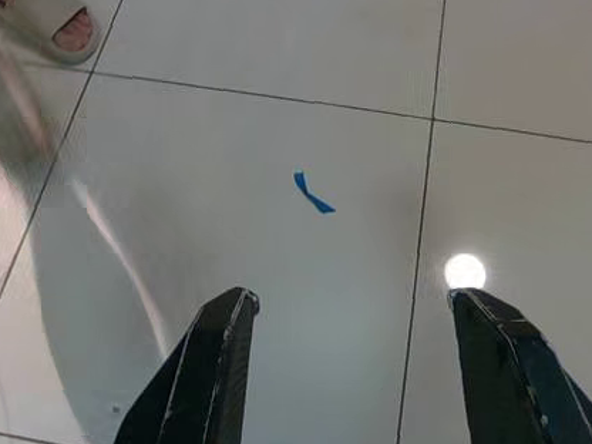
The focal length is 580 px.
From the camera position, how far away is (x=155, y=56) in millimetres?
963

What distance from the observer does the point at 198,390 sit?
78 mm

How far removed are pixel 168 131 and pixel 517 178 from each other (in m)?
0.53

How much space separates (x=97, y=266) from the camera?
0.83 meters

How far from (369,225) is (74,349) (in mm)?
435

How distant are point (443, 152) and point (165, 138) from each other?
0.42 meters

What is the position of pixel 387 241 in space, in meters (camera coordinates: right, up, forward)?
(0.129, -0.027, 0.813)

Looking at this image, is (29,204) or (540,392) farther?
(29,204)

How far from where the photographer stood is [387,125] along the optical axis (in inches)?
34.93

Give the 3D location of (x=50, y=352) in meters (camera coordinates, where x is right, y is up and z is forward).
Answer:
(-0.333, -0.177, 0.801)

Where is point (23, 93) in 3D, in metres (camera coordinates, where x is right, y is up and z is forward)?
(-0.450, 0.213, 0.981)

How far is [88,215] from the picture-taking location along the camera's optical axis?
86.5 centimetres

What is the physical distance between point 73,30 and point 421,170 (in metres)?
0.62

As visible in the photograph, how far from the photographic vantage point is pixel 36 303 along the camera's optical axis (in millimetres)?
826

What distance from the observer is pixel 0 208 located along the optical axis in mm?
886

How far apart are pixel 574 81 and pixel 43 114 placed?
842 mm

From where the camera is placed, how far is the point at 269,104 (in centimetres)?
91.4

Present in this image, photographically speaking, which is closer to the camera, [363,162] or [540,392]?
[540,392]

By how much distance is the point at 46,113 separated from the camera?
3.108ft

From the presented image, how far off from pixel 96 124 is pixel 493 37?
2.129 feet

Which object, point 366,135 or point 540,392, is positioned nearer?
point 540,392
